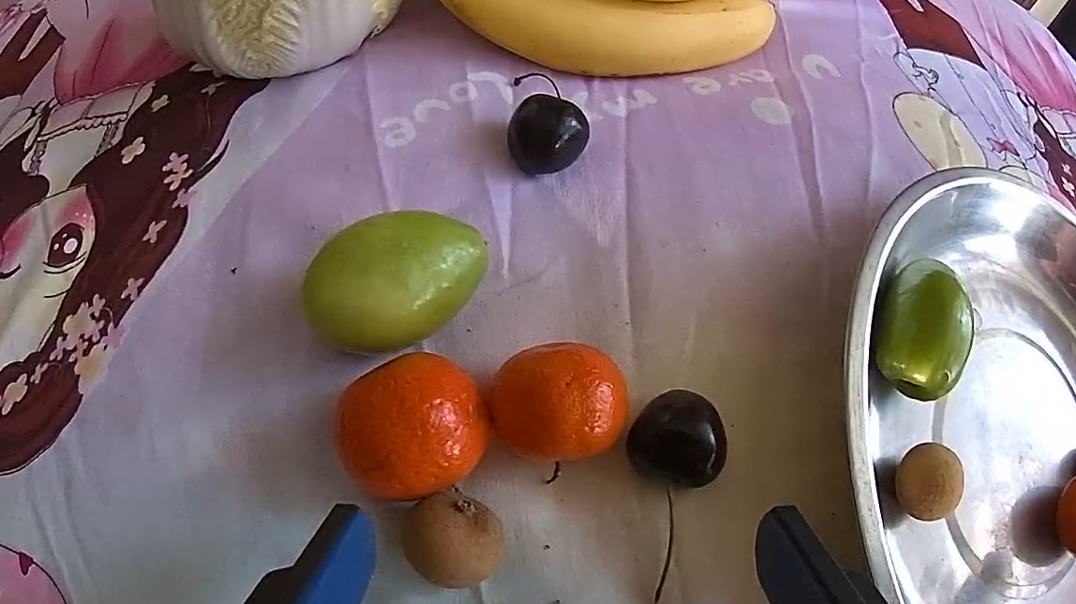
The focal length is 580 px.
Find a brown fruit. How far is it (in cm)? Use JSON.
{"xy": [452, 535], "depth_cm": 13.5}
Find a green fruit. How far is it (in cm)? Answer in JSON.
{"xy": [389, 277], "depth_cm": 14.6}
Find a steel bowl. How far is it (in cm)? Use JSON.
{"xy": [1056, 399], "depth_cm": 19.1}
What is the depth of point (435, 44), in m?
0.213
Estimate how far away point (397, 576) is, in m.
0.147
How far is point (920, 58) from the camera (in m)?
0.258
